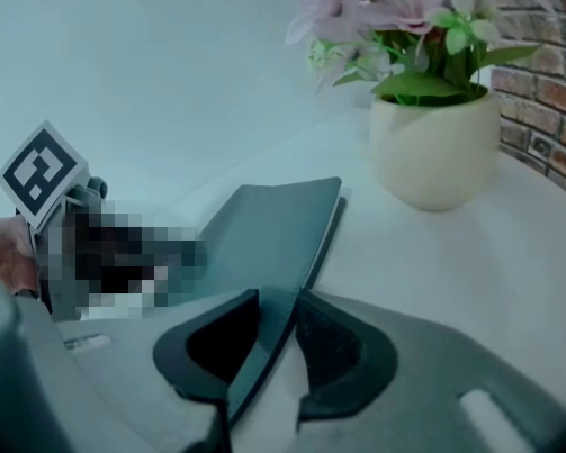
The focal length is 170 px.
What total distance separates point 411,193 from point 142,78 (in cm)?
46.3

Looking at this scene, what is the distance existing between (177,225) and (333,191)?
27.7cm

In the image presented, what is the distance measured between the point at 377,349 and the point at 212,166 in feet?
1.305

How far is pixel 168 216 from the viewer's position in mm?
337

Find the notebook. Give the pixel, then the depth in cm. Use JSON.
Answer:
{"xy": [281, 232], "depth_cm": 14.7}

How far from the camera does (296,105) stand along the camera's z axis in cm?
30.1

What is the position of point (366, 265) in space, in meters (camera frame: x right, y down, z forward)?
(0.059, 0.029, 0.114)

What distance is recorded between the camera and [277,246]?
141 mm

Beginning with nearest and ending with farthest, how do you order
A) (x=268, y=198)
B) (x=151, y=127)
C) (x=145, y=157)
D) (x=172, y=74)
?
(x=268, y=198)
(x=172, y=74)
(x=151, y=127)
(x=145, y=157)

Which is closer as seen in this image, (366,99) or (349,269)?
(349,269)

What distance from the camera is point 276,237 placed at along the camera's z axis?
0.146 metres

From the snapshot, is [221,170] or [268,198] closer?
[268,198]

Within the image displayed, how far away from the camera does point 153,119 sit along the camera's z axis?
0.829ft

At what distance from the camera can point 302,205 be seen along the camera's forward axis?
154 mm

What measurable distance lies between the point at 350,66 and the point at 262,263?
0.163 metres

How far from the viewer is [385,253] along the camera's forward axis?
0.371 feet

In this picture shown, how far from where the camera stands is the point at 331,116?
1.075 feet

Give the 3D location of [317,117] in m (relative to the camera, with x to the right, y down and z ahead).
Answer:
(0.080, -0.239, 0.325)
